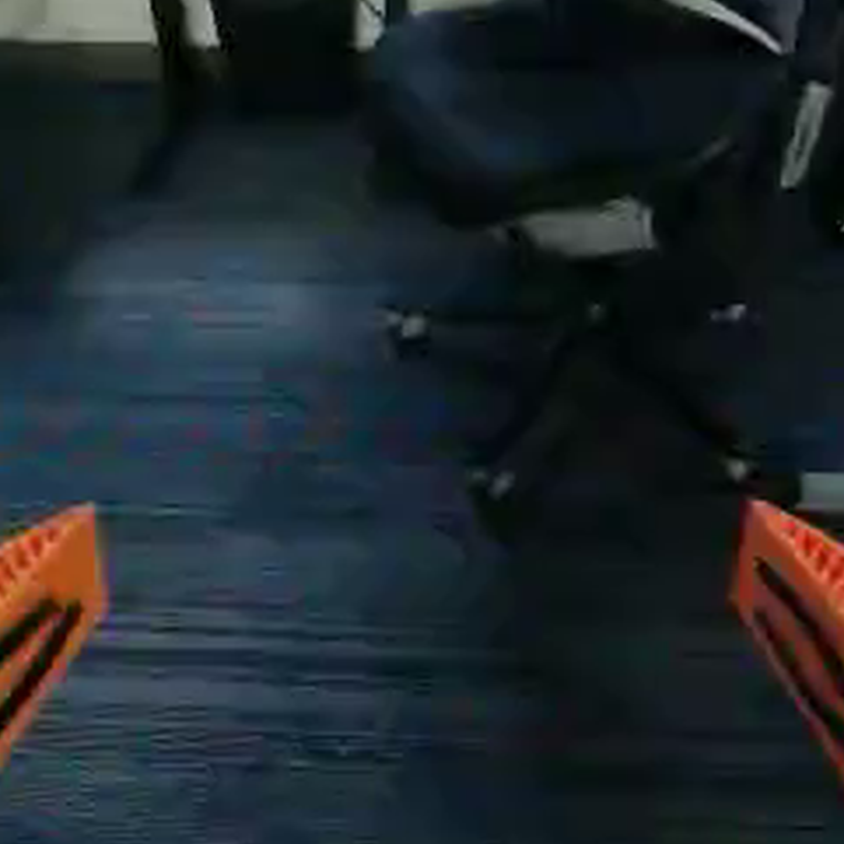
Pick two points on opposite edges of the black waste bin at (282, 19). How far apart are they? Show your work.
Real span ≈ 32.3 cm
Endpoints: (215, 19), (355, 19)
Span in pixels = 355 − 215 = 140 px
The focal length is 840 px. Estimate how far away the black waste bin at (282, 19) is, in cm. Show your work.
Depth = focal length × real span ÷ span in pixels = 840 × 32.3 ÷ 140 = 193.8 cm
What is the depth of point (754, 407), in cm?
137.4
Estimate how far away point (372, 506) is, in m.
1.22
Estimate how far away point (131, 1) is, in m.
2.20
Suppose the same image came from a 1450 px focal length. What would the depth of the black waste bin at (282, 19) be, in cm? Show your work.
Depth = focal length × real span ÷ span in pixels = 1450 × 32.3 ÷ 140 = 334.5 cm
